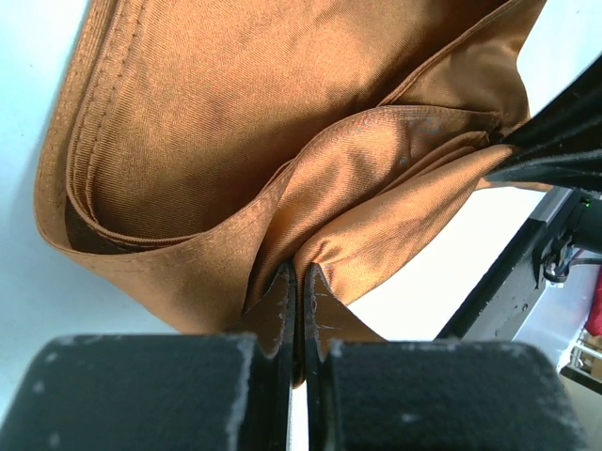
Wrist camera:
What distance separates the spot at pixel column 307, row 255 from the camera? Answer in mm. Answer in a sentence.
The range from the camera to the spot at pixel column 307, row 255 is 142 millimeters.
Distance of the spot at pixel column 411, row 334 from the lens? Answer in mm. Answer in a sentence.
The spot at pixel column 411, row 334 appears at a camera distance of 257 millimeters.
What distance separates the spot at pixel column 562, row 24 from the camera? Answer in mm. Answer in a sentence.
The distance between the lens and the spot at pixel column 562, row 24 is 281 millimeters.
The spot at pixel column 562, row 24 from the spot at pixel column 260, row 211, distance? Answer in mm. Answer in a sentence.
The spot at pixel column 562, row 24 and the spot at pixel column 260, row 211 sit about 313 millimeters from each other.
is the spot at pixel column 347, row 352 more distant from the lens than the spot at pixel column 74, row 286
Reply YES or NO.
NO
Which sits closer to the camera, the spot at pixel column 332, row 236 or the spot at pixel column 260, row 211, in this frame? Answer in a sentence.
Of the two, the spot at pixel column 332, row 236 and the spot at pixel column 260, row 211, the one nearest the camera is the spot at pixel column 260, row 211.
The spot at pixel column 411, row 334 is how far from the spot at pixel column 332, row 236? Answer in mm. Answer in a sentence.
Measured in 3D, the distance from the spot at pixel column 332, row 236 to the spot at pixel column 411, row 334 is 146 millimeters.
